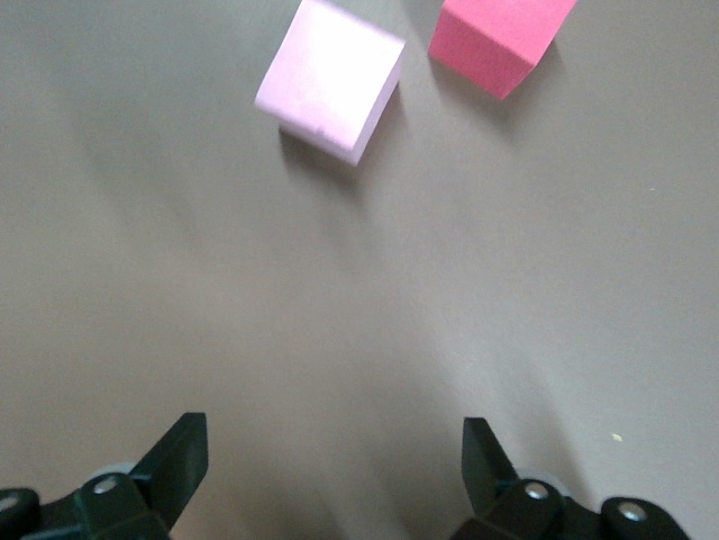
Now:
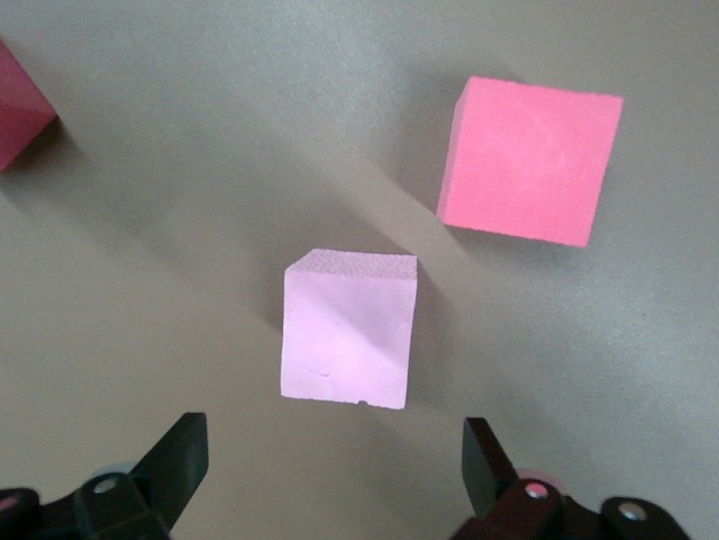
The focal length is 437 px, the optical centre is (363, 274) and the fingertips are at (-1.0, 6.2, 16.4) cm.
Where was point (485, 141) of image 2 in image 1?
out of view
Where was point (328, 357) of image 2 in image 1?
[307, 79]
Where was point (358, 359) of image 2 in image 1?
[332, 91]
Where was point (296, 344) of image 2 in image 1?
[285, 59]
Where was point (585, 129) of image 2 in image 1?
out of view
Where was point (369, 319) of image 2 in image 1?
[353, 61]
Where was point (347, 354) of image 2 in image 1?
[323, 84]
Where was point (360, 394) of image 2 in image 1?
[321, 120]
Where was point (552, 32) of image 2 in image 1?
out of view
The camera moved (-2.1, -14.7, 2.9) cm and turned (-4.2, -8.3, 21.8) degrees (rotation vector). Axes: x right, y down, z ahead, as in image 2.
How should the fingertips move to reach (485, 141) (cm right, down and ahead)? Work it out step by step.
In image 1: out of view, so can't triangulate
Estimated depth ≈ 17.5 cm
Right of the camera = (x - centre x) * depth / focal length = (485 - 363) * 17.5 / 437 = 4.9 cm
Down from the camera = (y - centre y) * depth / focal length = (141 - 274) * 17.5 / 437 = -5.3 cm
Offset = (right, down, depth) - fingertips = (4.9, -5.3, 17.5) - (-1.0, 6.2, 16.4) = (5.9, -11.5, 1.1) cm
Would the fingertips close on that exact spot? no
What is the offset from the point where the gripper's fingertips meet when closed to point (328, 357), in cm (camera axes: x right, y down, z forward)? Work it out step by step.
In image 1: (307, 79)
Lens distortion: small
With the camera's turn undone = (307, 79) rotated by (4.2, 8.3, -21.8) degrees = (293, 68)
Shift in y = 68 - 357 = -289 px
Pixels from centre = 68 - 274 = -206 px
Depth = (focal length * move down - pixels from centre * move ahead) / shift = (437 * (-14.7) - (-206) * 2.9) / (-289) = (-6423.9 - (-597.4)) / (-289) = -5826.5 / (-289) = 20.2 cm
Right of the camera = (x - centre x) * depth / focal length = (328 - 363) * 20.2 / 437 = -1.6 cm
Down from the camera = (y - centre y) * depth / focal length = (357 - 274) * 20.2 / 437 = 3.8 cm
Offset = (right, down, depth) - fingertips = (-1.6, 3.8, 20.2) - (-1.0, 6.2, 16.4) = (-0.6, -2.4, 3.8) cm
Would the fingertips close on that exact spot? no
